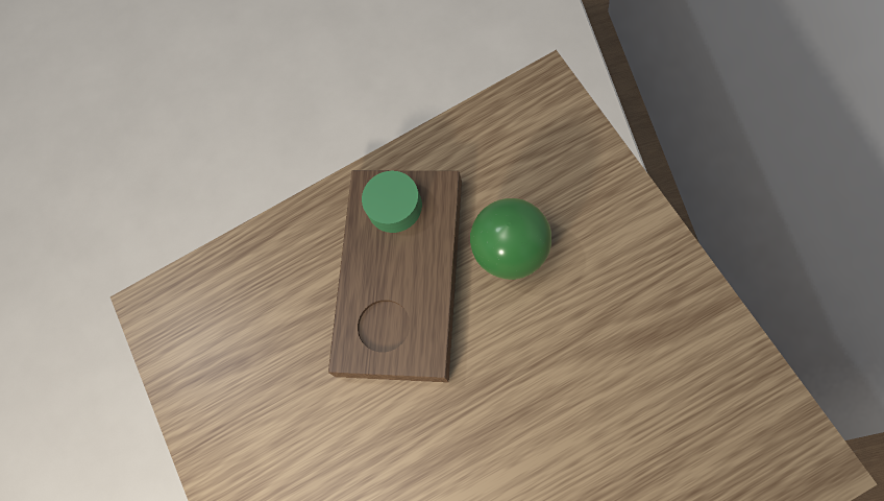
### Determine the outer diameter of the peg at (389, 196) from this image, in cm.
4.8cm

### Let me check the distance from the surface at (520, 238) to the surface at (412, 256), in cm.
10.1cm

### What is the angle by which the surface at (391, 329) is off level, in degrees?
0 deg

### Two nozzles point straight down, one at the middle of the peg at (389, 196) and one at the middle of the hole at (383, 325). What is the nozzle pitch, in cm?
10.6cm

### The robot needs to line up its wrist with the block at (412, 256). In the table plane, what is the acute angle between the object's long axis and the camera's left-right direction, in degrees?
86 deg

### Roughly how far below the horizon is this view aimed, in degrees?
70 deg

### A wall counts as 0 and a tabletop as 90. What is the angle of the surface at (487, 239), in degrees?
53 deg

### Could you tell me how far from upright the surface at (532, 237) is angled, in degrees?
53 deg

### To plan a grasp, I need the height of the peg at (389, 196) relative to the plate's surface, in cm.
2.1cm

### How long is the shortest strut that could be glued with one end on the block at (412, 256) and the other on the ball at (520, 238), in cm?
1.6cm

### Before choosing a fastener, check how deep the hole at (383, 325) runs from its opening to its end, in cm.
0.5cm

